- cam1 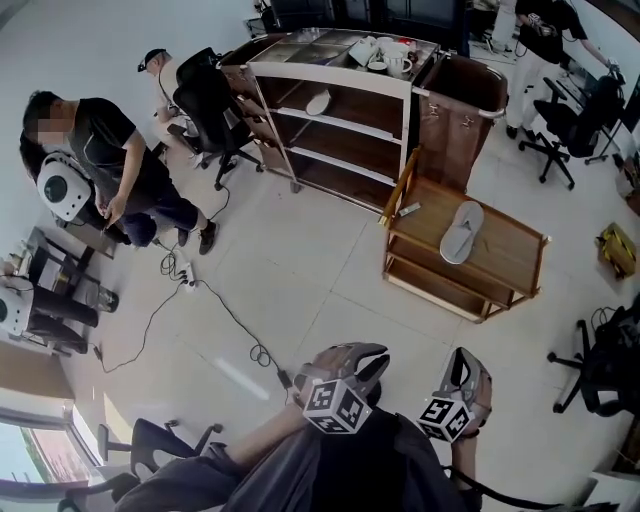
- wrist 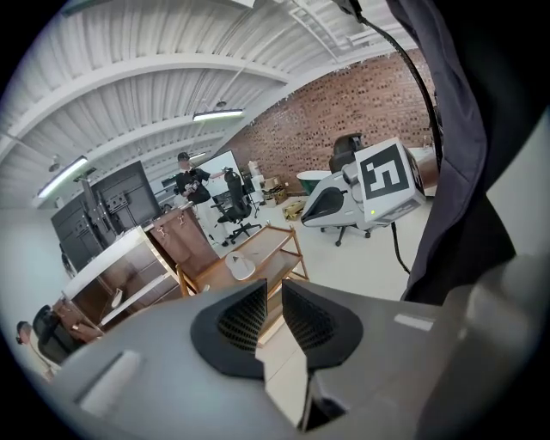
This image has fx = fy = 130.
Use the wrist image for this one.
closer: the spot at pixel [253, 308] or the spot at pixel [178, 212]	the spot at pixel [253, 308]
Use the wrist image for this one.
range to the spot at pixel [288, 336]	764 mm
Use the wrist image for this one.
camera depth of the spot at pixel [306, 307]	74 mm
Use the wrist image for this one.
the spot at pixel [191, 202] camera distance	709 mm
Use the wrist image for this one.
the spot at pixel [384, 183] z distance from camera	111 mm
